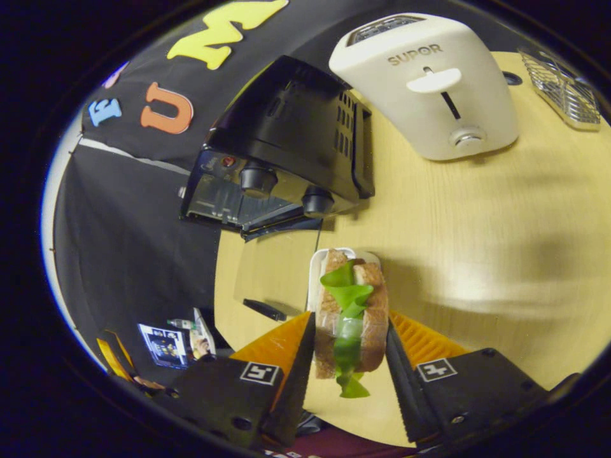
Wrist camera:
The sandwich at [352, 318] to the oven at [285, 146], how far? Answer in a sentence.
The straight-line distance between the sandwich at [352, 318] and the oven at [285, 146] is 153 mm.
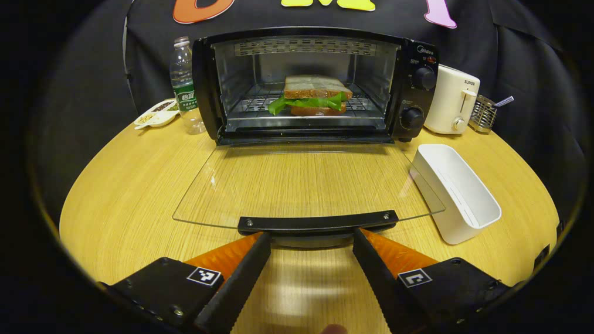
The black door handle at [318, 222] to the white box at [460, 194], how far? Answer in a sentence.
The straight-line distance between the black door handle at [318, 222] and the white box at [460, 194] is 192 mm.
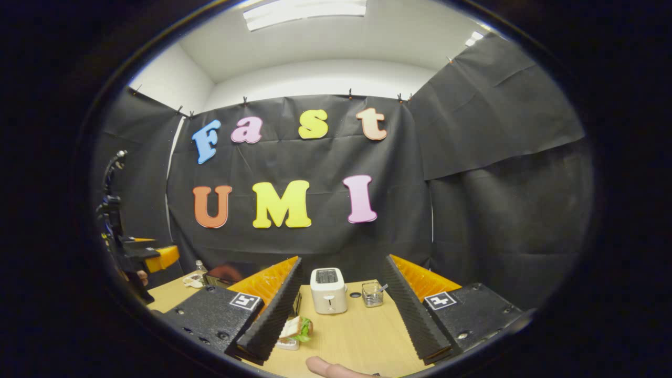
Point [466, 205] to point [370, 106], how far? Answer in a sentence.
The straight-line distance between point [466, 205] and point [370, 106] is 943 mm.
